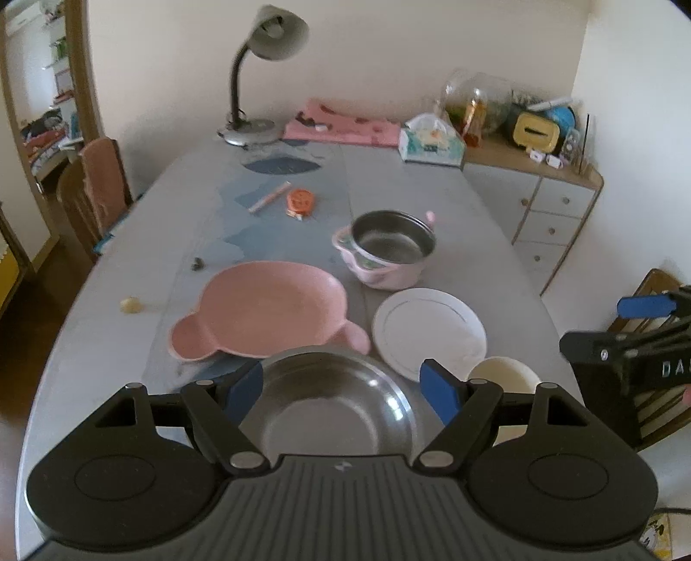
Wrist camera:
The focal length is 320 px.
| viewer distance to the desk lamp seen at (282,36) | 581 millimeters |
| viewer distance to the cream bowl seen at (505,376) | 332 millimeters |
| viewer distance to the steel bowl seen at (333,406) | 342 millimeters |
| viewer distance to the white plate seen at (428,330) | 422 millimeters |
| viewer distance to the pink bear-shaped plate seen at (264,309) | 426 millimeters |
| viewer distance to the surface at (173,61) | 787 millimeters |
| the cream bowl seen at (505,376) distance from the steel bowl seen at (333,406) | 203 millimeters |
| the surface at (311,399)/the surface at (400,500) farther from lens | the surface at (311,399) |
